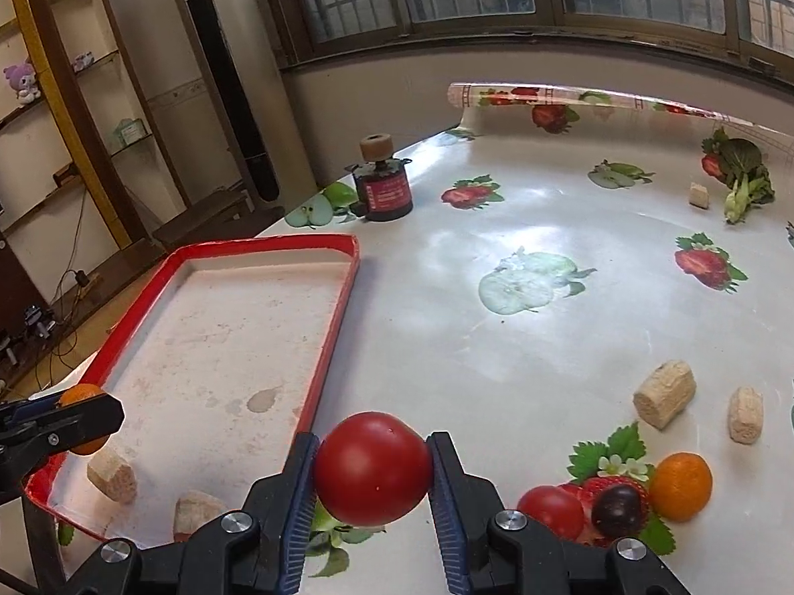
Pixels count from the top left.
Question: Does a leftward nudge carry the orange @ (680, 485) away from the centre or toward the centre of the image?
[A] away from the centre
[B] toward the centre
Answer: [B] toward the centre

Question: Does moving the orange @ (680, 485) rightward, as the camera sees it, eat into the gap between it and the red tomato @ (371, 467)?
[A] no
[B] yes
Answer: [A] no

